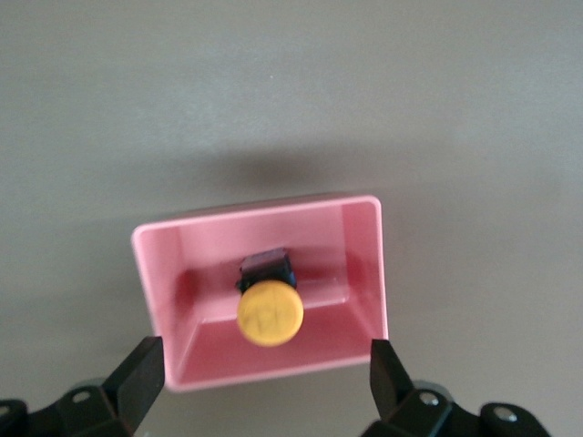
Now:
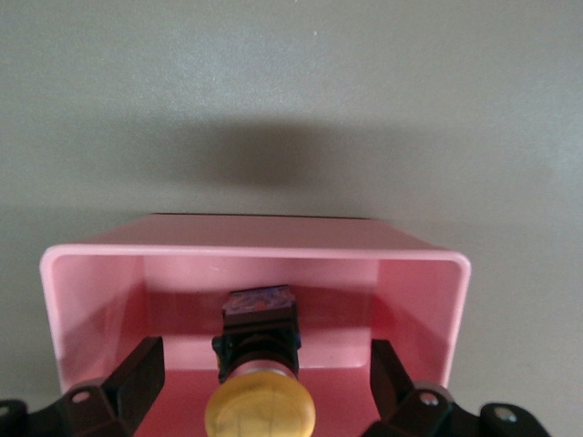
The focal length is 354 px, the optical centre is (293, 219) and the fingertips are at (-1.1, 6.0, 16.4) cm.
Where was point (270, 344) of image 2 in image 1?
[272, 277]
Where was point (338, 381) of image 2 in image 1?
[327, 311]
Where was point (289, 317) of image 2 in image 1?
[283, 262]
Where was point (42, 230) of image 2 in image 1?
[115, 234]
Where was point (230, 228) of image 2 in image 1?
[237, 207]
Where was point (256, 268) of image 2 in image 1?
[259, 234]
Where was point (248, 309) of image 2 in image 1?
[256, 263]
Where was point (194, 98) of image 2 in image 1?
[200, 131]
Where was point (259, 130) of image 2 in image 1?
[245, 145]
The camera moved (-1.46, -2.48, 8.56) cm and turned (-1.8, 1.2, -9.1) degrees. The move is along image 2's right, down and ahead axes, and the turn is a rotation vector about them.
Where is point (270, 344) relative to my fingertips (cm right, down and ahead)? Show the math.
Same point in image 1: (272, 277)
Lens distortion: small
Corrected for the turn = (272, 277) rotated by (1.8, -1.2, 9.1) degrees = (257, 261)
Disparity in y = 261 − 344 = -83 px
Pixels from centre = 261 − 219 = 42 px
Depth = (focal length × move down − pixels from centre × move ahead) / disparity = (354 × (-2.48) − 42 × 8.56) / (-83) = (-877.92 − 359.52) / (-83) = -1237.44 / (-83) = 14.9 cm
Right of the camera = (x − centre x) × depth / focal length = (270 − 293) × 14.9 / 354 = -1.0 cm
Down from the camera = (y − centre y) × depth / focal length = (344 − 219) × 14.9 / 354 = 5.3 cm
From the fingertips = (right, down, depth) − fingertips = (-1.0, 5.3, 14.9) − (-1.1, 6.0, 16.4) = (0.1, -0.7, -1.5) cm
If I closed now, would that point be between the fingertips? yes
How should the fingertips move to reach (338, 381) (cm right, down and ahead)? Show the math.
Same point in image 1: (327, 311)
Lens distortion: small
Corrected for the turn = (327, 311) rotated by (1.8, -1.2, 9.1) degrees = (305, 303)
Disparity in y = 303 − 381 = -78 px
Pixels from centre = 303 − 219 = 84 px
Depth = (focal length × move down − pixels from centre × move ahead) / disparity = (354 × (-2.48) − 84 × 8.56) / (-78) = (-877.92 − 719.04) / (-78) = -1596.96 / (-78) = 20.5 cm
Right of the camera = (x − centre x) × depth / focal length = (338 − 293) × 20.5 / 354 = 2.6 cm
Down from the camera = (y − centre y) × depth / focal length = (381 − 219) × 20.5 / 354 = 9.4 cm
From the fingertips = (right, down, depth) − fingertips = (2.6, 9.4, 20.5) − (-1.1, 6.0, 16.4) = (3.7, 3.4, 4.1) cm
If I closed now, would that point be between the fingertips? no
